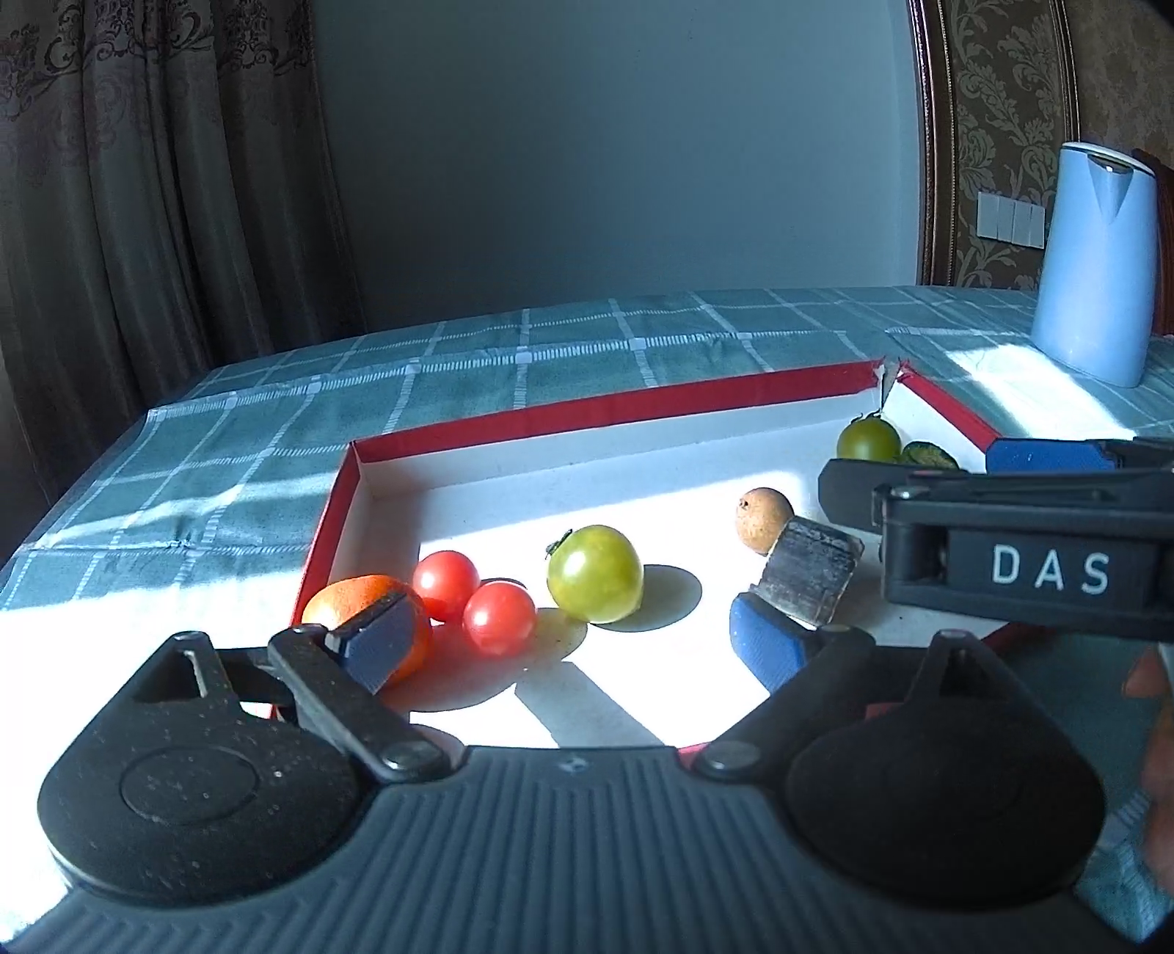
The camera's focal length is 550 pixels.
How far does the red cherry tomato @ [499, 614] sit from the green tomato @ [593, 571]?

The Euclidean distance from the green tomato @ [593, 571] to the red cherry tomato @ [499, 614] measures 4cm.

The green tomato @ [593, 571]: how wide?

Width-wise, the green tomato @ [593, 571] comes in at 3cm.

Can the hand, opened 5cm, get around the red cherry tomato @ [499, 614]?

Yes

